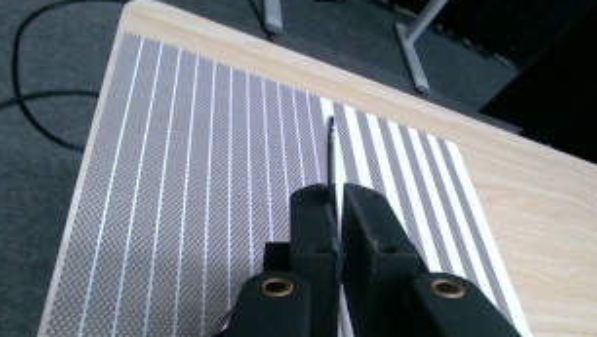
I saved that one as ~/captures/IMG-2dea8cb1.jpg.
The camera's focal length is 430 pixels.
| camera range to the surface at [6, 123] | 0.927 m |
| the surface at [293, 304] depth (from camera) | 0.064 m |
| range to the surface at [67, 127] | 0.989 m |
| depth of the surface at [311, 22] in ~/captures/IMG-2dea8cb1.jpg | 1.855 m |
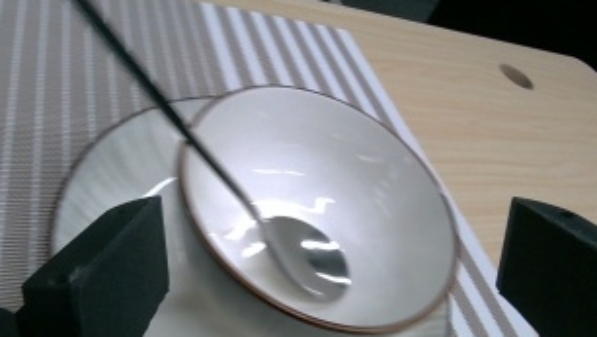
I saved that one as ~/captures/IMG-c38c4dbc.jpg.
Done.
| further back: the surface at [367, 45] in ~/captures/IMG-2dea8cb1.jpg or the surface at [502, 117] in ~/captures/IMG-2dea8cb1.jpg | the surface at [367, 45] in ~/captures/IMG-2dea8cb1.jpg |
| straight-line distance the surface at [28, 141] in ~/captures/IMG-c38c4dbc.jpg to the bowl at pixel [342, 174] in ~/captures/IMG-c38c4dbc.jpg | 0.160 m |
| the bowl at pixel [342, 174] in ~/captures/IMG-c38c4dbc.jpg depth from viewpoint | 0.204 m |
